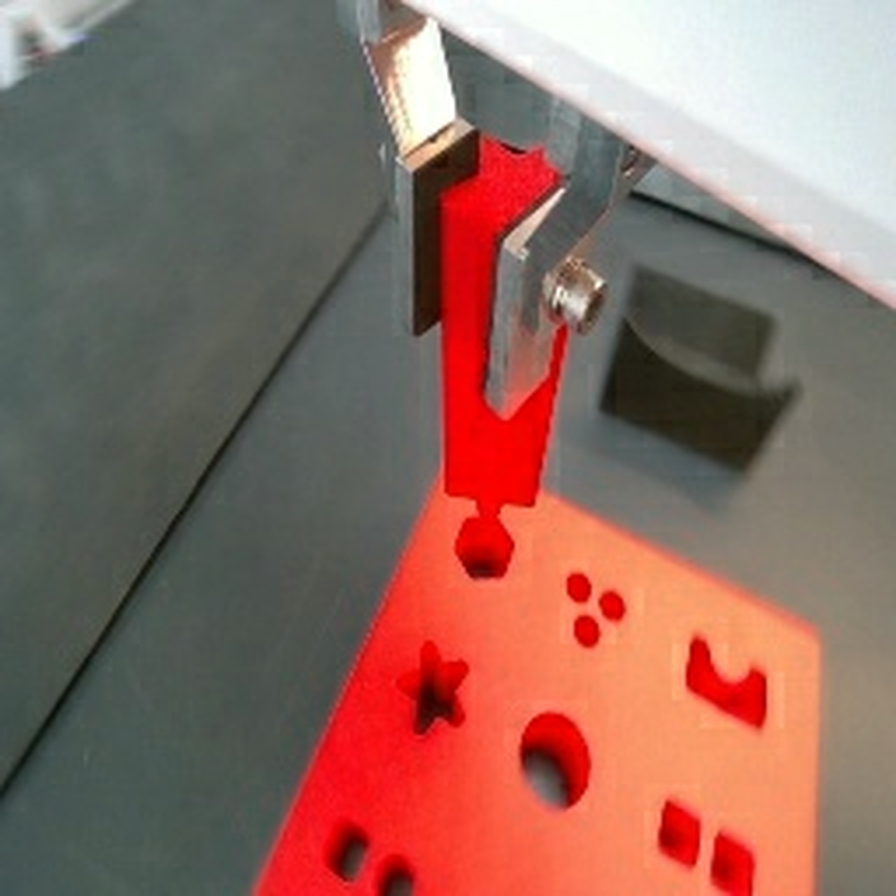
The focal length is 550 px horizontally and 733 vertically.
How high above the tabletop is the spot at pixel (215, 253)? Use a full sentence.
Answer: Measured up from the tabletop, the spot at pixel (215, 253) is at 6.7 centimeters.
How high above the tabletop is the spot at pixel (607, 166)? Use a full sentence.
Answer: Measured up from the tabletop, the spot at pixel (607, 166) is at 27.9 centimeters.
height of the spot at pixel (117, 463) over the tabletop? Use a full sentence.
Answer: The spot at pixel (117, 463) is 4.4 centimeters above the tabletop.
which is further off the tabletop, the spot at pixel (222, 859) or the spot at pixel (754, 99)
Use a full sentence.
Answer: Of the spot at pixel (222, 859) and the spot at pixel (754, 99), the spot at pixel (754, 99) is higher.
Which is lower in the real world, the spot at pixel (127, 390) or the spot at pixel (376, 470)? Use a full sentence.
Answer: Of the spot at pixel (127, 390) and the spot at pixel (376, 470), the spot at pixel (376, 470) is lower.
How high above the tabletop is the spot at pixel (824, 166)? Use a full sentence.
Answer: Measured up from the tabletop, the spot at pixel (824, 166) is at 30.2 centimeters.
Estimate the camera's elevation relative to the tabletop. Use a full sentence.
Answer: The camera is 33.6 centimeters above the tabletop.
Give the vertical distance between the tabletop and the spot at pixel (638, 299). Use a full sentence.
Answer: The spot at pixel (638, 299) is 2.2 centimeters above the tabletop.
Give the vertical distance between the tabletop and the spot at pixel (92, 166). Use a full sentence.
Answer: The spot at pixel (92, 166) is 12.9 centimeters above the tabletop.
